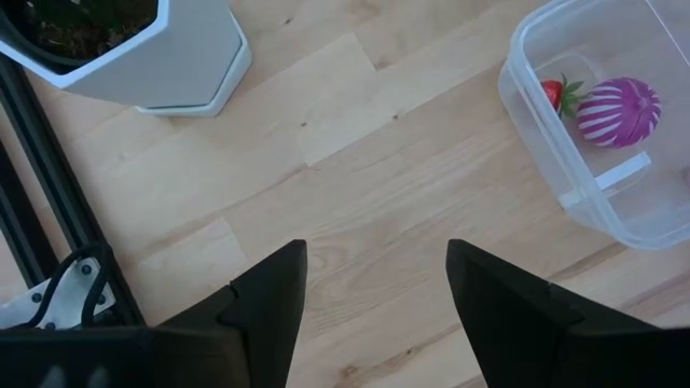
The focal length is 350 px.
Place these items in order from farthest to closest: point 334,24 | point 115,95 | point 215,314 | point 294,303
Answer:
point 334,24 → point 115,95 → point 294,303 → point 215,314

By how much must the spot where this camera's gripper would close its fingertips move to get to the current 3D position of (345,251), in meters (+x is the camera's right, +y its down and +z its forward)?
(-0.012, 0.031, 0.210)

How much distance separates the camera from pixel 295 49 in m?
0.329

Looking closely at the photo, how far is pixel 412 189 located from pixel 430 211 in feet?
0.086

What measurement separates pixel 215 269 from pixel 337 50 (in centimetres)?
23.8

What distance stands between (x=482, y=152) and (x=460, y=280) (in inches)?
9.54

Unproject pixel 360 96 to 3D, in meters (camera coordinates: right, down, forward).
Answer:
(0.012, -0.093, 0.323)

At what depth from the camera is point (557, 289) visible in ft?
0.235

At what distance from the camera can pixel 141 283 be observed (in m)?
0.338

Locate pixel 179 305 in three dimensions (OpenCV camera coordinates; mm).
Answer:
(-162, 104, 334)

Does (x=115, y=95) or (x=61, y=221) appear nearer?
(x=115, y=95)

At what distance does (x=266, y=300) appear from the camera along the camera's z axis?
0.226 feet

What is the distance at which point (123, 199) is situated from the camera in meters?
0.342

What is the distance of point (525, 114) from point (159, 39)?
0.910 ft

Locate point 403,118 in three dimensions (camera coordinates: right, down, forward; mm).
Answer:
(51, -72, 319)

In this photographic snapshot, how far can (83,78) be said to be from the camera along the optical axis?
201 mm

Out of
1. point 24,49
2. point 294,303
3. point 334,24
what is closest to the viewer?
point 294,303

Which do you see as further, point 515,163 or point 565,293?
point 515,163

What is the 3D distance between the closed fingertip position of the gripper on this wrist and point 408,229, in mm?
211

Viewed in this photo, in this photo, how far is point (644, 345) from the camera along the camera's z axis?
44mm

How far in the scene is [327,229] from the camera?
322 mm

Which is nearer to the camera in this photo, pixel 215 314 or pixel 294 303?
pixel 215 314

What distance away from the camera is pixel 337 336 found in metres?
0.318

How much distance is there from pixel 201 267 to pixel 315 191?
0.132m

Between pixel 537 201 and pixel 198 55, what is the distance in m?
0.300

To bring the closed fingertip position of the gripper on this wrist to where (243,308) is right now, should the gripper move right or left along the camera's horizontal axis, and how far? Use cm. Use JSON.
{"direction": "left", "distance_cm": 2.9}

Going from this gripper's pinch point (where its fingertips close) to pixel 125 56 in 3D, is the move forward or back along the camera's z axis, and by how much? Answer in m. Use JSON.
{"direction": "forward", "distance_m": 0.092}
